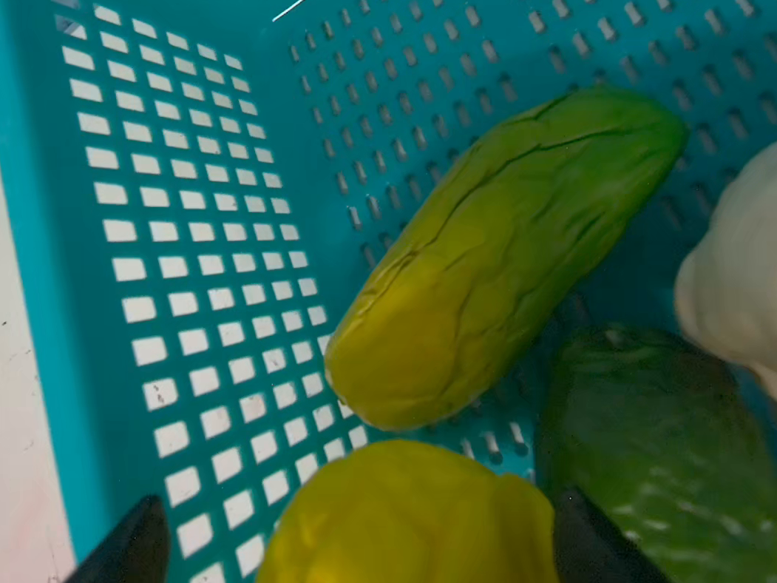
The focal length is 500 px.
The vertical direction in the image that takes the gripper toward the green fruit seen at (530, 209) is up.
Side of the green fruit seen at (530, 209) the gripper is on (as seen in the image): left
